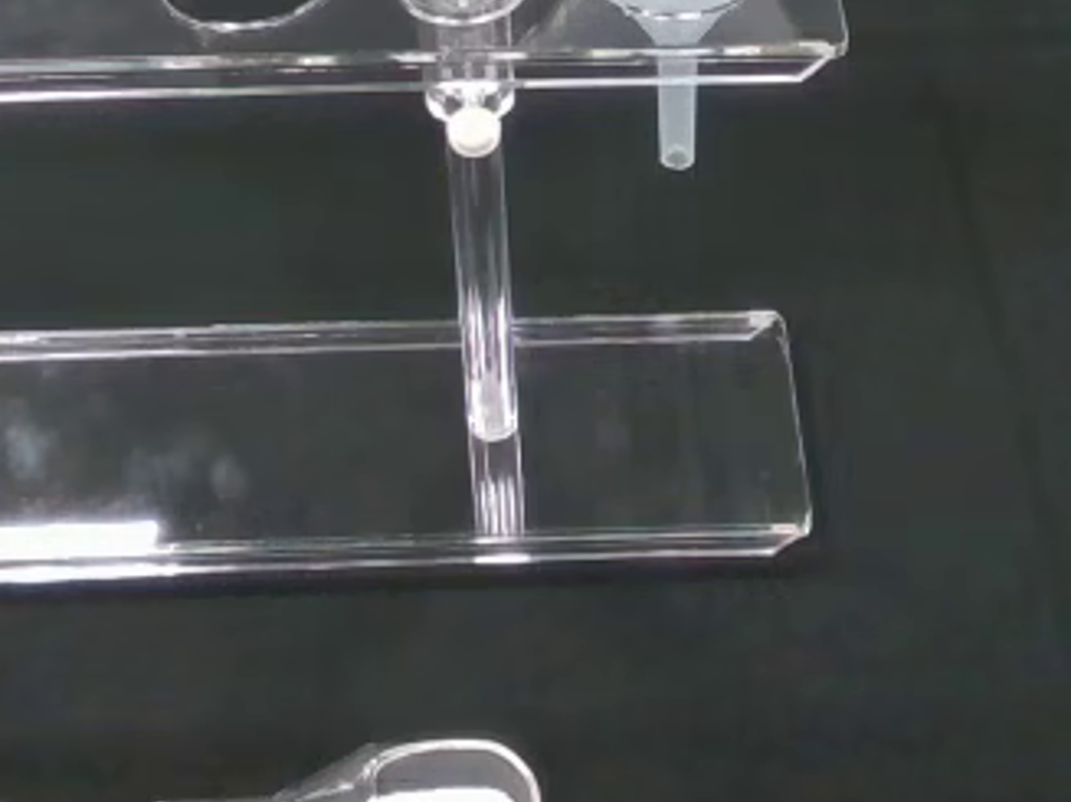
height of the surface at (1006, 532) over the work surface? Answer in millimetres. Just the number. 0
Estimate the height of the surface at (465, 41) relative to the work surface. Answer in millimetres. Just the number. 182
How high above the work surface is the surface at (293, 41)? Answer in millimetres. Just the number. 182
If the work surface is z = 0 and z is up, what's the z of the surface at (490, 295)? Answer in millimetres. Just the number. 69
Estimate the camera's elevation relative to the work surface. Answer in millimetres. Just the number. 491
